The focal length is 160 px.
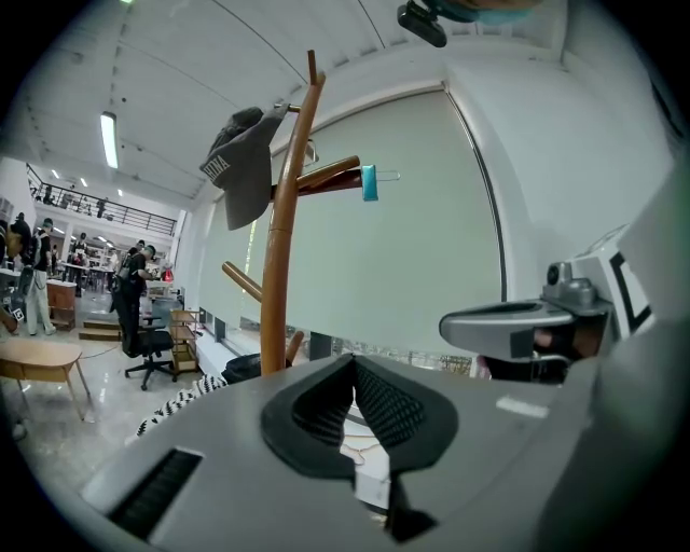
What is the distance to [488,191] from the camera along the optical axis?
523mm

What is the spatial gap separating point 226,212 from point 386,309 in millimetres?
638

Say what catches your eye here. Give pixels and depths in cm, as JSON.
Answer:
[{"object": "coat stand", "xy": [283, 247], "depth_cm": 19.2}, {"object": "grey cap", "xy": [242, 163], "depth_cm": 19.5}]

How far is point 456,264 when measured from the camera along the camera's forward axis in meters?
0.57

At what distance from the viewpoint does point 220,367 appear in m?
1.13

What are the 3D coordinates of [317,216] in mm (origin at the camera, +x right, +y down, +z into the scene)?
(-182, -361, 951)

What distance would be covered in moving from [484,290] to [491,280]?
45 millimetres

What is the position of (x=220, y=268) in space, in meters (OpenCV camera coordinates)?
(-1.489, -0.074, 1.632)

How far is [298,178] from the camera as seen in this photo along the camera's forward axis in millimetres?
210

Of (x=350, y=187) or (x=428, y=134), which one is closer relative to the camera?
(x=350, y=187)

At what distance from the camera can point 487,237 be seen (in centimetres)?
51.7

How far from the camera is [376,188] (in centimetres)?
21.7

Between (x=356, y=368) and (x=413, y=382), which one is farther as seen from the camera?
(x=356, y=368)

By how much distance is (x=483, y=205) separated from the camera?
530mm

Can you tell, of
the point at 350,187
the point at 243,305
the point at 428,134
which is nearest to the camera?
the point at 350,187

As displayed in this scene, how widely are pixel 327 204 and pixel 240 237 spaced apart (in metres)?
1.09

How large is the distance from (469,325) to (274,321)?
195mm

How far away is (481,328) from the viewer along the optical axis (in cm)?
9.9
